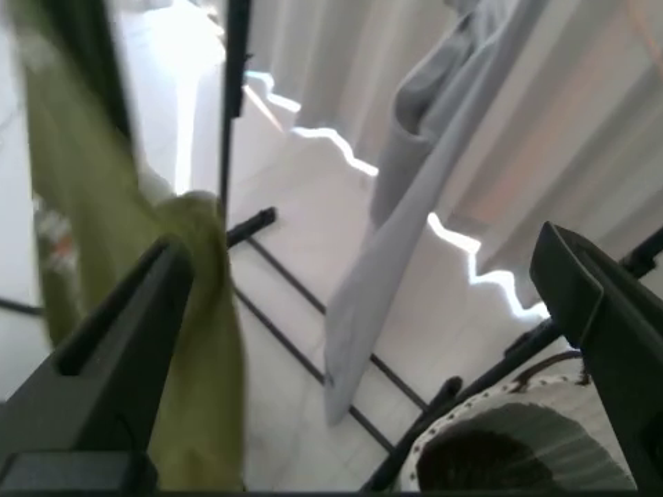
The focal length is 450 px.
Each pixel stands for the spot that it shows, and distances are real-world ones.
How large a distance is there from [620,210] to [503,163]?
0.32 m

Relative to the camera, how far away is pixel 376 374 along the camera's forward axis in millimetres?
1149

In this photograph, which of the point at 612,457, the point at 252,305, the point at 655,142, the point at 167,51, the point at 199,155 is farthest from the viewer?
the point at 167,51

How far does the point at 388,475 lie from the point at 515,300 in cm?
68.1

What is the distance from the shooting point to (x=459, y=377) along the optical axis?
115.6 centimetres

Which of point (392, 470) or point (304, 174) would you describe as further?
point (304, 174)

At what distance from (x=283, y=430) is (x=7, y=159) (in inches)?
43.04

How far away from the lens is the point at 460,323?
1298 mm

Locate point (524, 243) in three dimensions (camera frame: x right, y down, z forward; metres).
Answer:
(0.550, -0.014, 1.276)

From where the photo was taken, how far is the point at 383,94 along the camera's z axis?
4.597 feet

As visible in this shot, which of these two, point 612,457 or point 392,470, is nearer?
point 612,457

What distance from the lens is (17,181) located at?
124.3 cm

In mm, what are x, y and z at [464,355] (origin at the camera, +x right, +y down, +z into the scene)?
(368, 296, 1238)

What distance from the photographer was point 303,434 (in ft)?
3.36

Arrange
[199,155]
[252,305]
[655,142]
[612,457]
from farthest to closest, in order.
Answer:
[199,155], [252,305], [655,142], [612,457]

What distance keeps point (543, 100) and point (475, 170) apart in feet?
0.91

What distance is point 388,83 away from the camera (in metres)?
1.37

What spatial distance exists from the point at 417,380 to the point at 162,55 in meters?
1.52

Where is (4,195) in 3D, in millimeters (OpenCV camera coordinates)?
(-889, -145, 1209)

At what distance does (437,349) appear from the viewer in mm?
1231

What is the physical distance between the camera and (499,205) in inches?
51.91

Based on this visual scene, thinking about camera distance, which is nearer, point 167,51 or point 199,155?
point 199,155

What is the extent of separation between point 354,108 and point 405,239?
1117 mm
